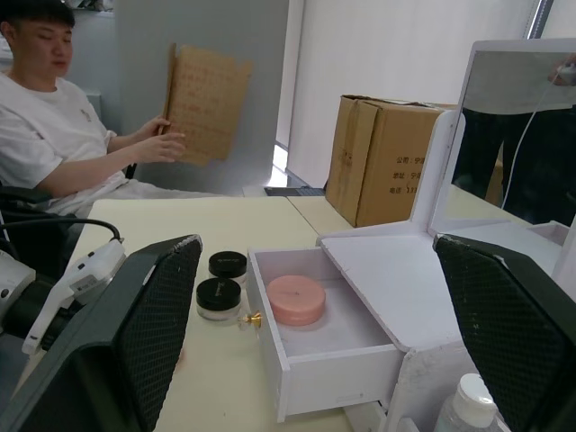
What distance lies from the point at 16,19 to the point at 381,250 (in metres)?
1.061

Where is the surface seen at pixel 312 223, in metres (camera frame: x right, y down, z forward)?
(0.048, 0.018, 0.684)

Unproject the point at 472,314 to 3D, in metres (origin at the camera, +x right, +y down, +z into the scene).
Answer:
(0.044, 0.024, 0.084)

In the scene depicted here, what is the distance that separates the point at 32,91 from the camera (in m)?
0.938

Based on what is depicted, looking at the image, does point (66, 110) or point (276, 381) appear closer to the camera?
point (276, 381)

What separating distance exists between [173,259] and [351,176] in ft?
1.988

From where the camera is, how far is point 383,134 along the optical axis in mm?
592

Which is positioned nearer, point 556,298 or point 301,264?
point 556,298

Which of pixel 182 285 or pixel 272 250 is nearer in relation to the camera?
pixel 182 285

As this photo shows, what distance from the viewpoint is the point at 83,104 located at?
3.593ft

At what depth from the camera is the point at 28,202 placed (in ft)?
2.640

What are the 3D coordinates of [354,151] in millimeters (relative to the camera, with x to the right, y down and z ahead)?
(121, -114, 649)

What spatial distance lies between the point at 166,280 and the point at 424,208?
34.5 centimetres

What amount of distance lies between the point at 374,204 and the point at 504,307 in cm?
59.2

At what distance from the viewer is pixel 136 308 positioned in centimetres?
6.2

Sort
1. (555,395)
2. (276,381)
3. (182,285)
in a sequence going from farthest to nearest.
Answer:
(276,381), (182,285), (555,395)

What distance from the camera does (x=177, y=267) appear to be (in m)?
0.082

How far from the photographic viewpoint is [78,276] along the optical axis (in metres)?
0.264

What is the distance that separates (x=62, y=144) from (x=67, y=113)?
11.4 cm

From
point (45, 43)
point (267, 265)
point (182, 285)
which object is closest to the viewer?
point (182, 285)

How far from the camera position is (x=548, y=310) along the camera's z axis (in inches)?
2.46

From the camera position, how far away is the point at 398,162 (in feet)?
2.049

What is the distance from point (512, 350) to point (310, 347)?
22.4 centimetres
